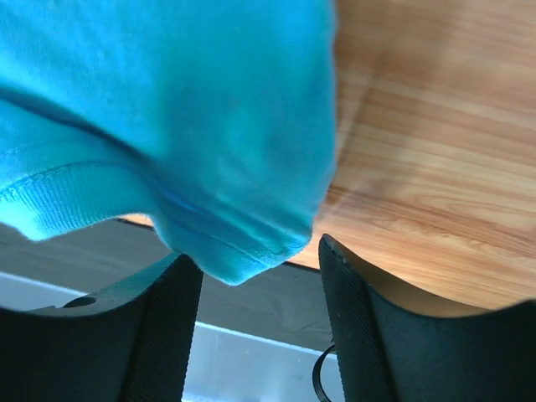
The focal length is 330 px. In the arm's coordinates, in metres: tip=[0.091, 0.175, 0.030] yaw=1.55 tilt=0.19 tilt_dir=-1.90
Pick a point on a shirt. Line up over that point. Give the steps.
Shirt: at (226, 243)
Going straight down, the gripper lands at: (261, 243)
Error right in the picture ≈ -0.016 m
Error up in the picture ≈ 0.002 m
Picture right, in the arm's axes = (cos(yaw), sin(yaw)) = (cos(1.55), sin(1.55)) = (0.021, 1.000)
Picture up, in the arm's axes = (-sin(yaw), cos(yaw)) = (-1.000, 0.021)
Move = error right × picture right + error up × picture up = -0.016 × (0.021, 1.000) + 0.002 × (-1.000, 0.021) = (-0.002, -0.016) m
Goal = tip + move = (0.091, 0.175) + (-0.002, -0.016) = (0.089, 0.159) m
Distance to move = √((-0.002)² + (-0.016)²) = 0.016 m
Already lined up (within 0.02 m)? 0.016 < 0.02, so yes
